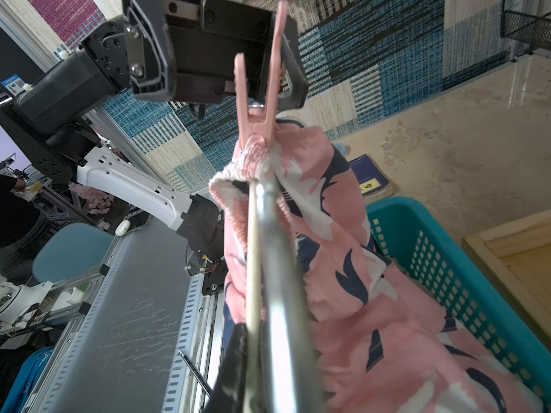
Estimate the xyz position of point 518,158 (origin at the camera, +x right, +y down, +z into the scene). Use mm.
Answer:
(390, -73, 420)

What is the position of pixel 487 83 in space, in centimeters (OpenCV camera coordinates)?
(45.8, -25.1, 55.7)

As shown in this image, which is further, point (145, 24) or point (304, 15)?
point (304, 15)

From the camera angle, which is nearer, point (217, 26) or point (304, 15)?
point (217, 26)

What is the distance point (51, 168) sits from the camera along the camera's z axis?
34.5 cm

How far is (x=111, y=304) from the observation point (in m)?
0.616

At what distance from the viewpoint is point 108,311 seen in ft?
1.958

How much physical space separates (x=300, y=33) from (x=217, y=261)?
537mm

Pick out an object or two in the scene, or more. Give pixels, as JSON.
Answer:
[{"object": "hanger", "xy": [270, 271]}]

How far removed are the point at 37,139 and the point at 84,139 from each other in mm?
60

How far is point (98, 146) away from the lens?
380 mm

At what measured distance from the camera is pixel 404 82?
2.117ft

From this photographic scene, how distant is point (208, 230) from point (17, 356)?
0.874m

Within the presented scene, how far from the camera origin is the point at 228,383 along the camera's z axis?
0.205 feet

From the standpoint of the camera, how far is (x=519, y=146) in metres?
0.432

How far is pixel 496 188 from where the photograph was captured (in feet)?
1.315

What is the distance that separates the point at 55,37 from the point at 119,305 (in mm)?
653

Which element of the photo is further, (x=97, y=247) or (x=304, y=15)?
(x=97, y=247)
